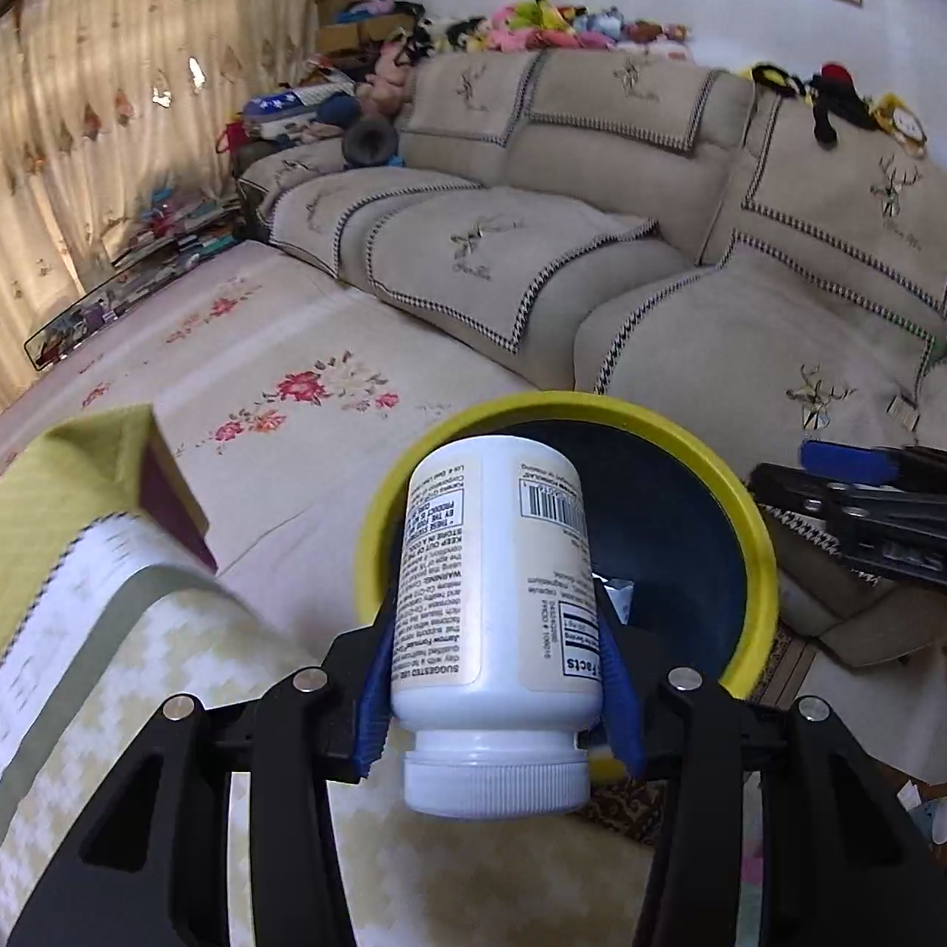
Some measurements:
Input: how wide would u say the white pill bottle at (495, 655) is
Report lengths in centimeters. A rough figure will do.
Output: 4
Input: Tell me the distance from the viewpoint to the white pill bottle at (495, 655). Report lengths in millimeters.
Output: 81
